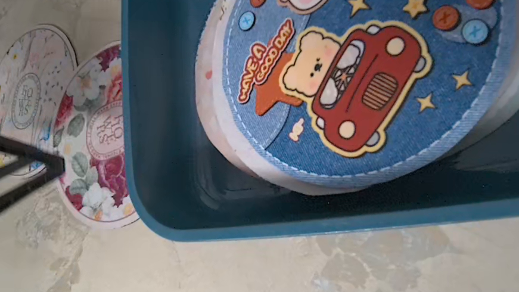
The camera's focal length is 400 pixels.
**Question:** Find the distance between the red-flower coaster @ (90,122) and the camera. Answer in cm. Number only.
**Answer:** 43.1

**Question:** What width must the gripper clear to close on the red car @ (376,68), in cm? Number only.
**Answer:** 5.0

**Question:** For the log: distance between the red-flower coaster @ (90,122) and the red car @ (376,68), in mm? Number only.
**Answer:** 299

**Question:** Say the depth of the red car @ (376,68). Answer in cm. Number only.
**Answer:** 24.5

